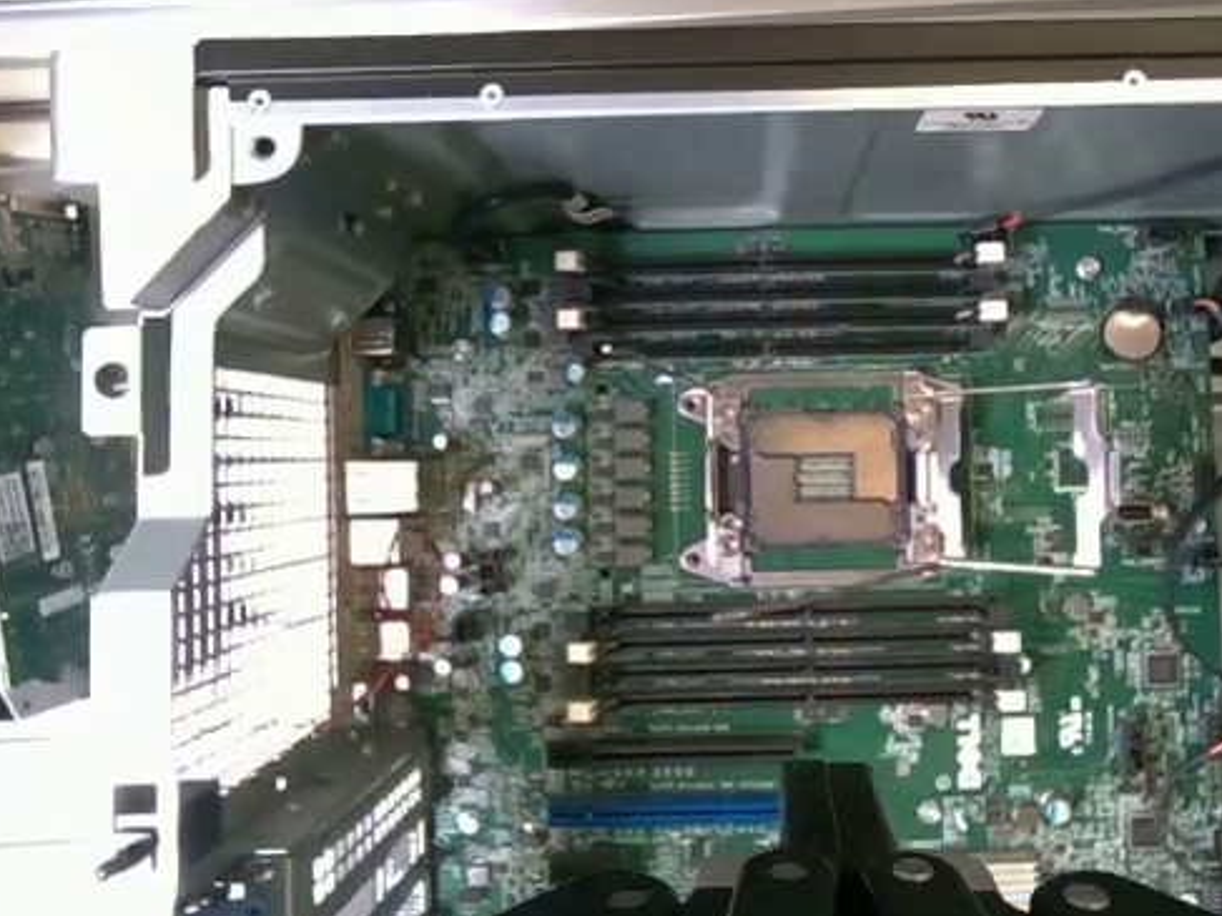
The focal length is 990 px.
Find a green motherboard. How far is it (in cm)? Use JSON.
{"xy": [821, 493], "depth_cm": 35.7}
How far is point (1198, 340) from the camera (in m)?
0.359
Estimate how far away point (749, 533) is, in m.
0.355
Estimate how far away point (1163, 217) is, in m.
0.346
